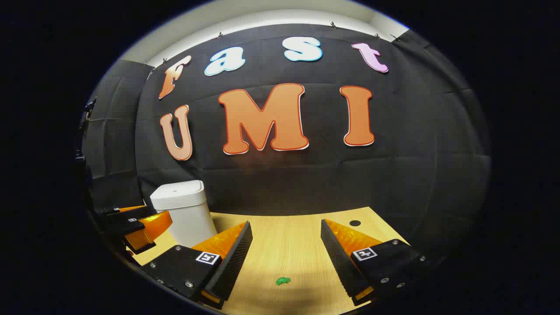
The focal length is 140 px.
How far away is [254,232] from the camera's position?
504 mm

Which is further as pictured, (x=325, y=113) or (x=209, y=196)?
(x=209, y=196)

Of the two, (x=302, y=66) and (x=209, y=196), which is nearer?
(x=302, y=66)

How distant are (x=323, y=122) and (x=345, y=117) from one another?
101 mm

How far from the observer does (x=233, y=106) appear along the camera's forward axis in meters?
0.552

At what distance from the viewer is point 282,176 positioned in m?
0.577

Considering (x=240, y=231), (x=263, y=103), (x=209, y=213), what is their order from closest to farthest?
(x=240, y=231) < (x=209, y=213) < (x=263, y=103)

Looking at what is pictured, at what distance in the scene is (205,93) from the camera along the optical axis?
1.810 ft

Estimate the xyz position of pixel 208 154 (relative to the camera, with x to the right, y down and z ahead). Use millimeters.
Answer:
(-341, -37, 606)

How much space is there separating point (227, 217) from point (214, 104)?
64.8 cm

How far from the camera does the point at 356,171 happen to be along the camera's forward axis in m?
0.524

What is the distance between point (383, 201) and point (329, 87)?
63.9cm

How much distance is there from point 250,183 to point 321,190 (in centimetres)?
31.2

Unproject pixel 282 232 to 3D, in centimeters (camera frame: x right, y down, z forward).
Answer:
(0.9, 31.3, 48.5)

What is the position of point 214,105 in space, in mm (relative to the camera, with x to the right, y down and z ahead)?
(-307, -297, 563)

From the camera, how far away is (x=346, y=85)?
0.474 m

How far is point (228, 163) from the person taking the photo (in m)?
0.604

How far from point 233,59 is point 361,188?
93.9 cm

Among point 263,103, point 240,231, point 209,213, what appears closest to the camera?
point 240,231

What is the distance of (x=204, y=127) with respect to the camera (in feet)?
1.907

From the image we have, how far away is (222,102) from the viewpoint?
554 mm

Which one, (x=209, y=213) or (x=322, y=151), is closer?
(x=209, y=213)

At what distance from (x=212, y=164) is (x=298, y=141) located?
1.358ft
